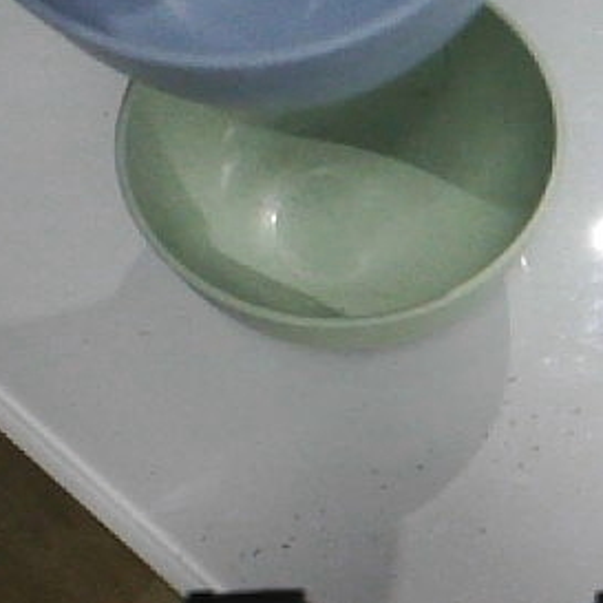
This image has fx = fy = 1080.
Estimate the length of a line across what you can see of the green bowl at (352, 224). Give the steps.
True size: about 12.0 cm
Opposite edges: (149, 236), (552, 154)
Size in pixels = sqrt((552 - 149)^2 + (236 - 154)^2) = 411 px
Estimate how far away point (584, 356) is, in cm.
36.4
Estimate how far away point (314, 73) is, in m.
0.223
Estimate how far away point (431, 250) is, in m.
0.365
